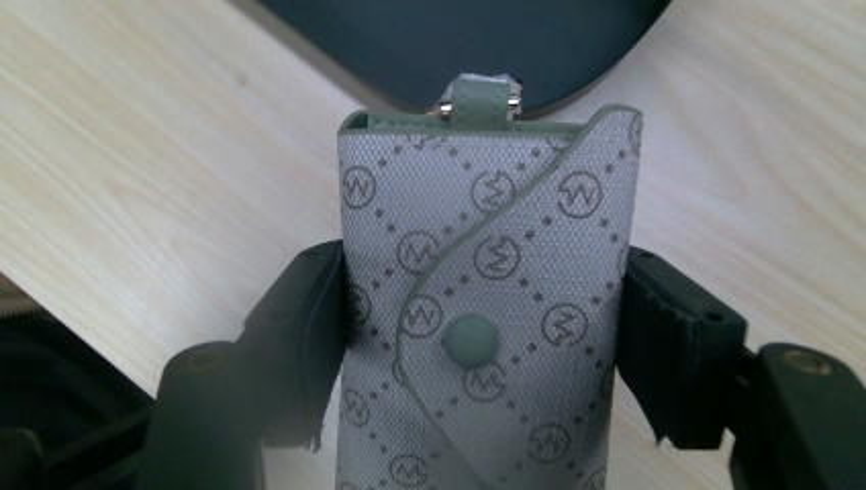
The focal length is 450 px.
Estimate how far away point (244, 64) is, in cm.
19.8
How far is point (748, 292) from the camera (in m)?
0.183
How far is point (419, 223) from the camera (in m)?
0.078
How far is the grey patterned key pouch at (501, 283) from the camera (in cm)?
8.2
